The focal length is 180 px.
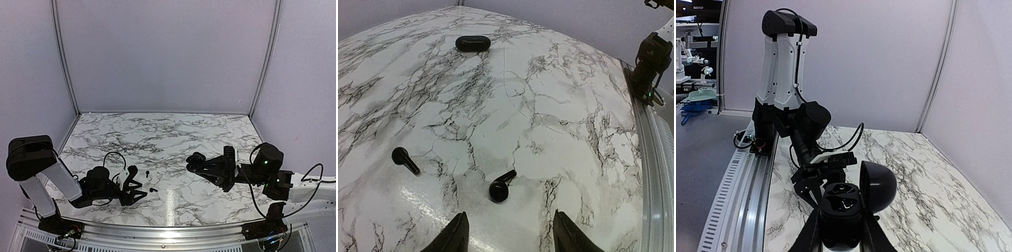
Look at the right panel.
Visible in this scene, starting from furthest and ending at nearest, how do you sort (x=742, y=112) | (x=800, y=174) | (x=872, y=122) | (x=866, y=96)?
(x=872, y=122), (x=866, y=96), (x=742, y=112), (x=800, y=174)

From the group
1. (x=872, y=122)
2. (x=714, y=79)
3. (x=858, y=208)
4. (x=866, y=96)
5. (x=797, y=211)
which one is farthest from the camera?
(x=714, y=79)

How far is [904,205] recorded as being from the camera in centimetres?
42.8

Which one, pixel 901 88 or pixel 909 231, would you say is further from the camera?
pixel 901 88

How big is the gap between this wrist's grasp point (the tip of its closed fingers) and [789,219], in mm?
302

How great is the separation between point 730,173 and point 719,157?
0.081m

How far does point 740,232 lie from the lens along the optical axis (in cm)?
27.4

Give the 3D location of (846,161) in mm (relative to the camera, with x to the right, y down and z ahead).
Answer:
(11, 63, 306)

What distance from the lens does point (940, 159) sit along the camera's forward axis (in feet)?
2.264

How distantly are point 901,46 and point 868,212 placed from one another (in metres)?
0.843

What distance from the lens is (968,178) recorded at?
1.952ft

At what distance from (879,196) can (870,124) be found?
0.845 metres

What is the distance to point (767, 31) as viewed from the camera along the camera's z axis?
373 mm

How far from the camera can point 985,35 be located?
0.536m

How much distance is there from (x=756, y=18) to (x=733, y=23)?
0.104 m

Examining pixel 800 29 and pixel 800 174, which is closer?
pixel 800 174

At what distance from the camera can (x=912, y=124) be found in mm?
967

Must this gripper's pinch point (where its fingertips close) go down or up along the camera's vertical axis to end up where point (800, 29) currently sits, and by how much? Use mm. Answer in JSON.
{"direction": "up", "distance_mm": 265}

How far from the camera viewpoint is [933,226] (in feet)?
1.210

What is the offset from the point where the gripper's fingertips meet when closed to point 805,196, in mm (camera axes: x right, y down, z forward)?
(-71, 96, 258)

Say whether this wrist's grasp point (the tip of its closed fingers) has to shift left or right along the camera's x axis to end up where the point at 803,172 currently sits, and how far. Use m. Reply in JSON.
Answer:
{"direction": "left", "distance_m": 0.070}

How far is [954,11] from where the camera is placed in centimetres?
69.8

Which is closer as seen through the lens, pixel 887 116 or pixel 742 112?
pixel 742 112

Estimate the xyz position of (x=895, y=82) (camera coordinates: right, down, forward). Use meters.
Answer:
(0.273, -0.204, 0.837)

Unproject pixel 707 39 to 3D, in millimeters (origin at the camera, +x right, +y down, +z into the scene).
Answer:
(-628, -405, 638)

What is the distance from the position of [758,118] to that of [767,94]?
8.6 cm

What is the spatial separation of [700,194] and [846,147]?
0.485 m
